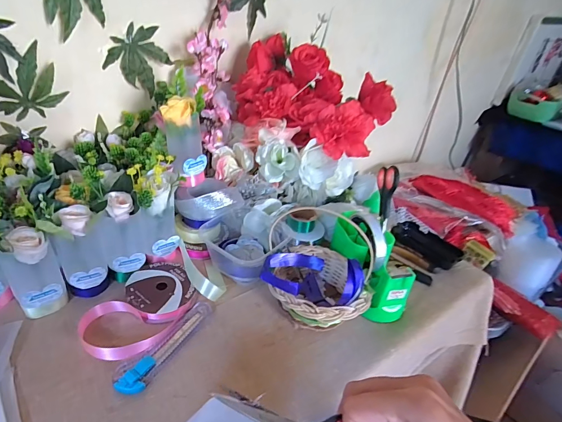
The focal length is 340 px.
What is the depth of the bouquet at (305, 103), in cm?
59.5
